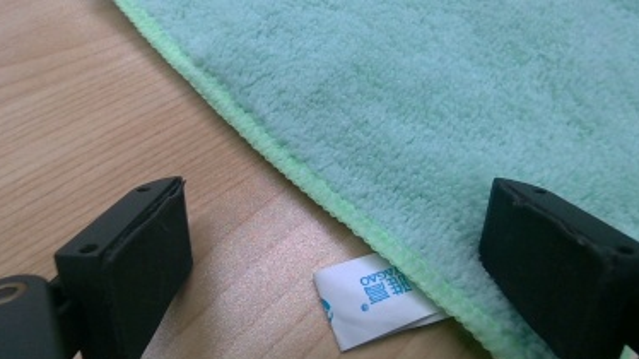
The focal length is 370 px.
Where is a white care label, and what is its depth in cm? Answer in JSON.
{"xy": [376, 305], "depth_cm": 9.3}
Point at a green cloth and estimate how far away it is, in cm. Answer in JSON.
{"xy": [402, 100], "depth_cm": 11.3}
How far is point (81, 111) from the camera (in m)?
0.120
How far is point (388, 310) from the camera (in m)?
0.092
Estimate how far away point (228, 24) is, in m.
0.124
